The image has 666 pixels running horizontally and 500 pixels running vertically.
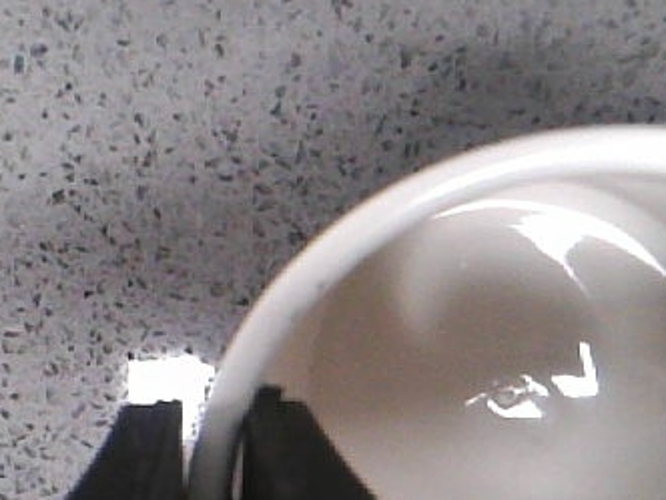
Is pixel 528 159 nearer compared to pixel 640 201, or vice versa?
pixel 528 159

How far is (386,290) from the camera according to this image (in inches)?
7.24

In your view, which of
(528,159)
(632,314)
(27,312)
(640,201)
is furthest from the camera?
(27,312)

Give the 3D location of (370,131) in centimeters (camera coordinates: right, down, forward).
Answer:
(0.7, -2.3, 19.5)

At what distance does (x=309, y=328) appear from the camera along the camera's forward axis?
0.605 ft

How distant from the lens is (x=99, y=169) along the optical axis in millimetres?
199

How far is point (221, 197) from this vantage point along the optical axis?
0.198 meters

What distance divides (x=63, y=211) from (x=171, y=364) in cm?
3.9

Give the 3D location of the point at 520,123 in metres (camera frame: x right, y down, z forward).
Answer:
(0.035, -0.024, 0.194)

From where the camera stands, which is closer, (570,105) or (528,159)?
(528,159)

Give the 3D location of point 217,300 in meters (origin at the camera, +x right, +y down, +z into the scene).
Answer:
(-0.024, 0.010, 0.200)

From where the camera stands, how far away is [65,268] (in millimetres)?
201

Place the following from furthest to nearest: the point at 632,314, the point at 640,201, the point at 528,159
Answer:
the point at 632,314, the point at 640,201, the point at 528,159

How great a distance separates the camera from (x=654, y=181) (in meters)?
0.136

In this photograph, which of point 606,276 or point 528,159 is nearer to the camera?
point 528,159

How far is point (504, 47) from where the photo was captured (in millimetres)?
193

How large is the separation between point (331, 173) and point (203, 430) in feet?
0.310

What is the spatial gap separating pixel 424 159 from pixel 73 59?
7.4 centimetres

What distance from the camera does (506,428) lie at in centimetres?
18.7

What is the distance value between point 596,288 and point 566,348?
13 mm

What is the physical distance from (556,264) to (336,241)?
84 mm

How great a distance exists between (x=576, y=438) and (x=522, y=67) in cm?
6.9

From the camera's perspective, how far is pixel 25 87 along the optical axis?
0.651 feet
